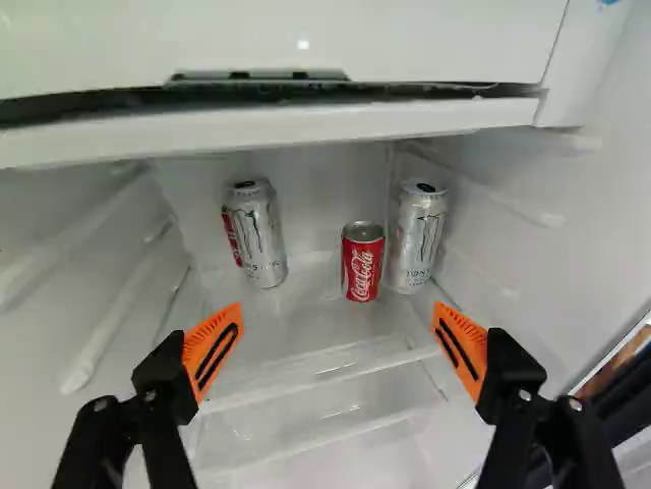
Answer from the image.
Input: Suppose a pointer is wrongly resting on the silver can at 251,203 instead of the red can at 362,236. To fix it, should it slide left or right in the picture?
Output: Right
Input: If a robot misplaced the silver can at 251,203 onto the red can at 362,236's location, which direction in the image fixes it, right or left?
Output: Left
